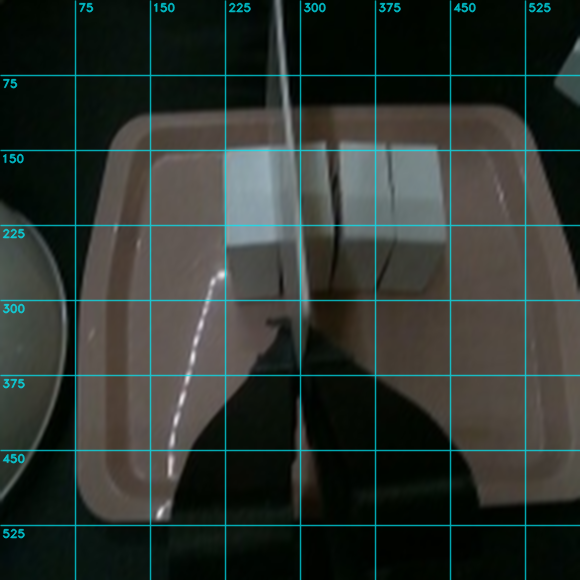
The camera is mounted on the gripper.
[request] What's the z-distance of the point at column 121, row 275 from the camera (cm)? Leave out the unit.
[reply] 20.3
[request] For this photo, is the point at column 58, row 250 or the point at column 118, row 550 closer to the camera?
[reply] point at column 118, row 550
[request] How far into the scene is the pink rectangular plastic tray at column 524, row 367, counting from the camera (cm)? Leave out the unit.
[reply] 19.6
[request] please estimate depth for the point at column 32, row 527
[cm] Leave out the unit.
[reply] 17.7
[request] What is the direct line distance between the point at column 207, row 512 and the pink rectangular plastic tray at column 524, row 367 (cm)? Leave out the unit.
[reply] 17.1
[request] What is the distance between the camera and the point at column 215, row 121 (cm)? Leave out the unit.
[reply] 22.3
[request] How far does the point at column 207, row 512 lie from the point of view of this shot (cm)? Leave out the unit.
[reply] 7.2
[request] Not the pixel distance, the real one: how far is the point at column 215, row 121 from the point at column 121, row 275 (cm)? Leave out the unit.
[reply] 7.3
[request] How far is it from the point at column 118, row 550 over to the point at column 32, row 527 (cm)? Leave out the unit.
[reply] 3.6
